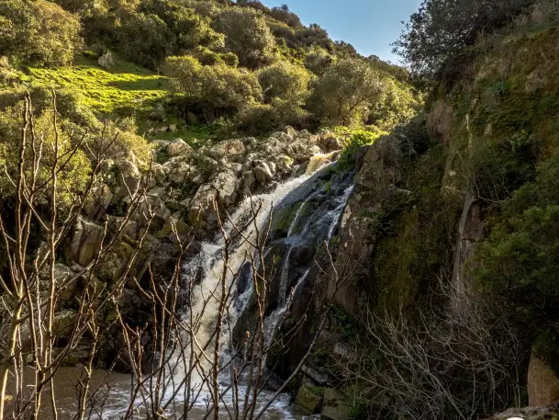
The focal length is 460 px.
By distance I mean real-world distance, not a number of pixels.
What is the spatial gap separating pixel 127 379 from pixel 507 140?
983 cm

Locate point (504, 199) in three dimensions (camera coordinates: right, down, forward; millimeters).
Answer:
(3479, -158, 7040)

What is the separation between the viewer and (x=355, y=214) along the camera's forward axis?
34.5ft

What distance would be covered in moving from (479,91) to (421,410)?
22.3ft

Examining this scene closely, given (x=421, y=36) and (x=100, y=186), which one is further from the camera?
(x=100, y=186)

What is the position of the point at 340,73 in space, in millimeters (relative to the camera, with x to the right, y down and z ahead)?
(3431, -7612, 25393)

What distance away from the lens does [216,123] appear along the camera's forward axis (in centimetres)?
2438

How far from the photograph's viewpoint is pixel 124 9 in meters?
36.7

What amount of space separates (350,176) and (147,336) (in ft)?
23.9

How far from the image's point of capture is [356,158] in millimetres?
13983

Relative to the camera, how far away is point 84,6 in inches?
1377

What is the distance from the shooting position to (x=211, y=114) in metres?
25.4

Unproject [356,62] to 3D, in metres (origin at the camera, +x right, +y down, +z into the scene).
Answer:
(4.37, -8.36, 25.78)

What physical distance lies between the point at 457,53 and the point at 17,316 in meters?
11.6

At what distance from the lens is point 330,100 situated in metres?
24.9

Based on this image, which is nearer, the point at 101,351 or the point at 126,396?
the point at 126,396

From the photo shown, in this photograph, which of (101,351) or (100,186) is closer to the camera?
(101,351)

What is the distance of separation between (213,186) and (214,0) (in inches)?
1772

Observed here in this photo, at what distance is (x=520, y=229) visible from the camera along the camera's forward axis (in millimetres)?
5648

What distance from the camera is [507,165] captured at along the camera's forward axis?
795 cm

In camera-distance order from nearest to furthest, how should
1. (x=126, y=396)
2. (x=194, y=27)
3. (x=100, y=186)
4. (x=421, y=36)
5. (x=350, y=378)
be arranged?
(x=350, y=378), (x=126, y=396), (x=421, y=36), (x=100, y=186), (x=194, y=27)

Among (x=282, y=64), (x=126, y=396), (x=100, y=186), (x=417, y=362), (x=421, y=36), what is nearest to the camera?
(x=417, y=362)

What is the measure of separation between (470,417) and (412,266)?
12.4 ft
